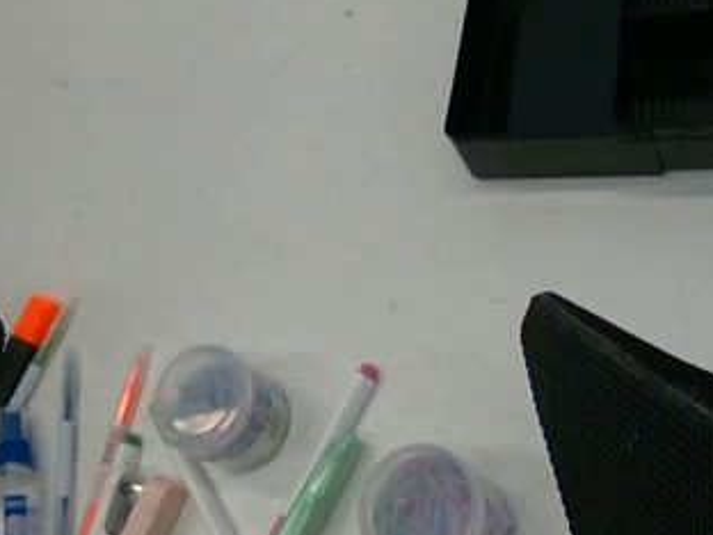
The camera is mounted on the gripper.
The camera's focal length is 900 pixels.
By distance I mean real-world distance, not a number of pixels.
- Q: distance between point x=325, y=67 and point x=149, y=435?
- 27.0 cm
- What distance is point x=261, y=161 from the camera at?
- 60.3 cm
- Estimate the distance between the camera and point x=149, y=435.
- 54.7 cm
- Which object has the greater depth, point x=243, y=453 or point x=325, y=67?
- point x=325, y=67
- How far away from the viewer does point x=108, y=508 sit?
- 50.9 cm
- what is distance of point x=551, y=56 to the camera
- 54.6 cm
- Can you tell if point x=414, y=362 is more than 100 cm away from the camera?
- nope
